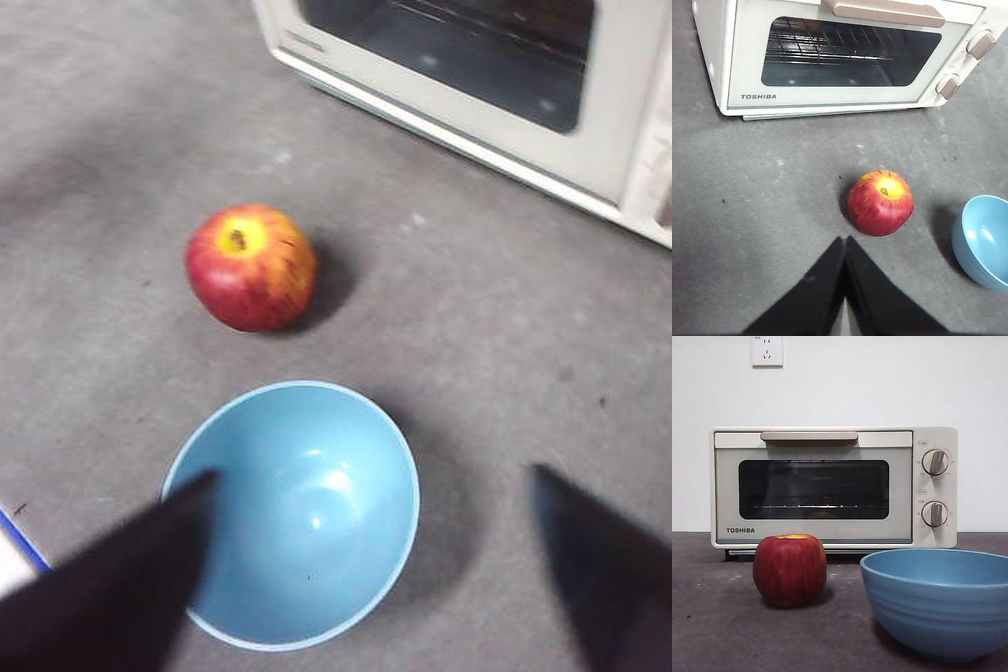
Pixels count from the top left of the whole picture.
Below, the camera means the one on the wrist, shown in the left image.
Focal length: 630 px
In gripper-forward terms, how far away is the cream Toshiba oven at (574, 98) from the tips?
Estimated 250 mm.
left shift needed to align gripper with the dark-red apple at (250, 267)? Write 1 for yes and 0 for no.
1
left or right of the jaws: the cream Toshiba oven at (574, 98)
The cream Toshiba oven at (574, 98)? right.
To center the gripper on the empty blue bowl at (296, 511), go left or right?
The answer is left.
How far past the fingertips, in the pointing direction, is the empty blue bowl at (296, 511)?
Approximately 173 mm.
How far to go forward till I'm level with the dark-red apple at (250, 267)?
It's 234 mm.
